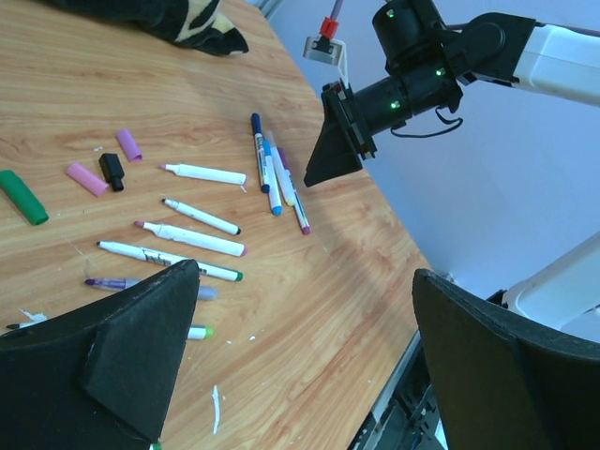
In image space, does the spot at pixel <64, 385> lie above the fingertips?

no

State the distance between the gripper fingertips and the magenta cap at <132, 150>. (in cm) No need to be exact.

about 26 cm

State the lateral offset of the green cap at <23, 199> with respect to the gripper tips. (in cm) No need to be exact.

left 20 cm

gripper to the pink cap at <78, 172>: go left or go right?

left

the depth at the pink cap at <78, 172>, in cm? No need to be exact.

about 29 cm

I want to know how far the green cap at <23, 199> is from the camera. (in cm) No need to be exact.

about 25 cm

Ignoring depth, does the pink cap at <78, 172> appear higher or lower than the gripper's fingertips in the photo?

higher

